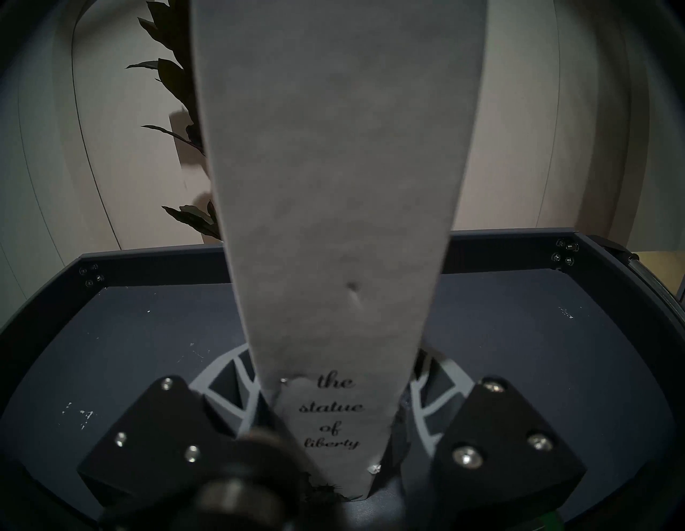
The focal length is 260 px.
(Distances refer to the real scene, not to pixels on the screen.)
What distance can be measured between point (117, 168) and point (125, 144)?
0.162 meters

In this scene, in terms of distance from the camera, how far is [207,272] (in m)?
0.316

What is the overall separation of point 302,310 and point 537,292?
1.014 feet

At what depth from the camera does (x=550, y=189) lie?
4.367 feet

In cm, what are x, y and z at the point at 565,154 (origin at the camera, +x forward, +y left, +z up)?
(122.3, -128.4, 61.1)

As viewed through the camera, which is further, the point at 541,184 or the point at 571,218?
the point at 571,218

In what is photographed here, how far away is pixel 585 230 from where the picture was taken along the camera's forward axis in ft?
4.695

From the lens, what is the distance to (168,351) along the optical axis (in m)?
0.233

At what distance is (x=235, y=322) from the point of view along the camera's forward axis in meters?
0.264

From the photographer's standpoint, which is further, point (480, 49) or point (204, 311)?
point (204, 311)

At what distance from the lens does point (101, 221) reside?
1456 millimetres

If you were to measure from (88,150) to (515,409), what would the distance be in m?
2.114

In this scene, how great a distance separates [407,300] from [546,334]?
240mm

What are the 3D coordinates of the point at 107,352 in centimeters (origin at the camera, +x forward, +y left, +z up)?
(23.1, 23.8, -9.2)

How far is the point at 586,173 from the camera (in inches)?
49.45

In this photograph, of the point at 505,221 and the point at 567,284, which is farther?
the point at 505,221

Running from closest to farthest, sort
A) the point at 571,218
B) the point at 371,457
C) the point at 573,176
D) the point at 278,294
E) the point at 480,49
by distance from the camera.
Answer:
the point at 480,49 → the point at 278,294 → the point at 371,457 → the point at 573,176 → the point at 571,218

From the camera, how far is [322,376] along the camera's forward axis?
0.074 m

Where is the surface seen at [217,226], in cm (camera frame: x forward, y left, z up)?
(108.2, 50.6, 15.7)

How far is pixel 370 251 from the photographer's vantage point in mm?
58

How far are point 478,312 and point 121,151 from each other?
73.03 inches

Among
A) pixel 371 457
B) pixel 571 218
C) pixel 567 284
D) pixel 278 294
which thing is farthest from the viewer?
pixel 571 218
